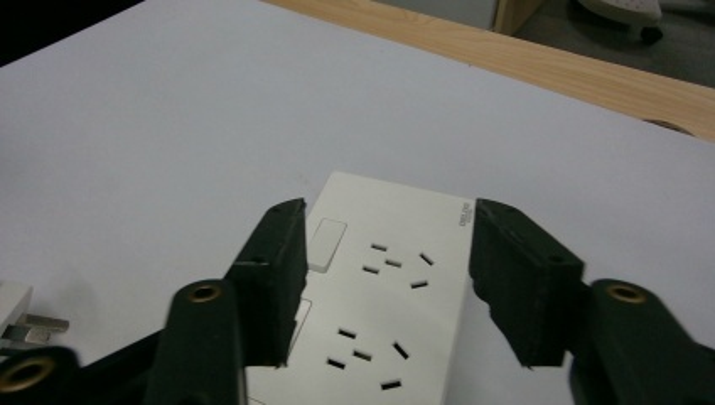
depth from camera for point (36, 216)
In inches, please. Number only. 9.6
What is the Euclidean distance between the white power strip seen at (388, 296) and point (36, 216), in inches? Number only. 9.6
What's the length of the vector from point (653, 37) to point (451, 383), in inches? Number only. 67.7
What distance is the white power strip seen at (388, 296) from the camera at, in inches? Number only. 6.4
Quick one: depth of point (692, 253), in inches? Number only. 7.4
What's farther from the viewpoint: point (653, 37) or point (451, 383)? point (653, 37)
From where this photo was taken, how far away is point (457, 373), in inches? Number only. 6.4
